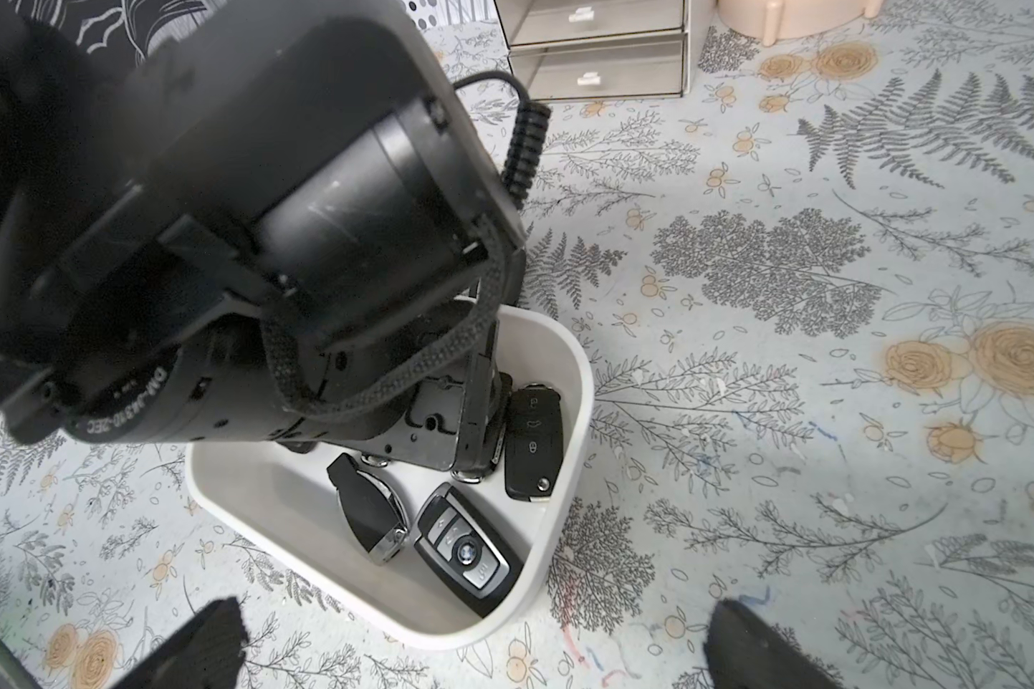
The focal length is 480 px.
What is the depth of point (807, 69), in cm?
36.6
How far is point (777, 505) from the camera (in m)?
0.242
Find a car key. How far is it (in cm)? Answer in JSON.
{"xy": [473, 559], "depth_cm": 26.1}
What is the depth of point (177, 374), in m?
0.109
